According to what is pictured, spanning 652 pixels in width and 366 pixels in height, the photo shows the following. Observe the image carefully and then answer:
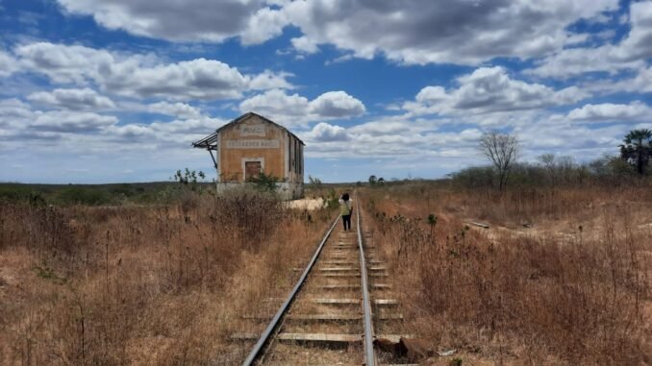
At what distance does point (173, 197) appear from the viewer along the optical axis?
21875mm

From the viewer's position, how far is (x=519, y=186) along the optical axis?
2739cm

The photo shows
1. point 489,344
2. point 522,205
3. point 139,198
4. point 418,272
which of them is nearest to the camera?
point 489,344

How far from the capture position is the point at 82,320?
5121 millimetres

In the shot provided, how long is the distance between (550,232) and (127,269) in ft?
43.4

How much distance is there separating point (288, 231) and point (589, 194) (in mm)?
13318

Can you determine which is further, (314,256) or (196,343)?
(314,256)

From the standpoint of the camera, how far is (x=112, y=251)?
1148 cm

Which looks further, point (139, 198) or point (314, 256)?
point (139, 198)

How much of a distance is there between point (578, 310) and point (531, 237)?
293 inches

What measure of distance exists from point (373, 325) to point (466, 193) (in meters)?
25.0

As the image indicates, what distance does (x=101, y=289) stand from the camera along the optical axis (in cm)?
716

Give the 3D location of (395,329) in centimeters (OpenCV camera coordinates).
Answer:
(90, 189, 602)

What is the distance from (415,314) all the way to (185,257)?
16.4 ft

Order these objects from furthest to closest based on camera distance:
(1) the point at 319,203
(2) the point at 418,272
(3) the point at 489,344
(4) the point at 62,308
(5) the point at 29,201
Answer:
(1) the point at 319,203 → (5) the point at 29,201 → (2) the point at 418,272 → (4) the point at 62,308 → (3) the point at 489,344

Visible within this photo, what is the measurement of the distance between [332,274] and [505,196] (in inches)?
645

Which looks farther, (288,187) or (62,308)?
(288,187)

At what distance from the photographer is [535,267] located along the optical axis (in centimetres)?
879

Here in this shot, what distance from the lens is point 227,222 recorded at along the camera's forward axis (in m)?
12.4

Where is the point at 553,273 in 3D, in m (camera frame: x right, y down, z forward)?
(4.01, 1.59, 8.21)

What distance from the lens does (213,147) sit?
37625 millimetres

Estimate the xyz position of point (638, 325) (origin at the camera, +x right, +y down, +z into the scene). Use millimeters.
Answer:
(3705, 1690, 5535)

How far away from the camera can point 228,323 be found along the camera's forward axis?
6.10 meters
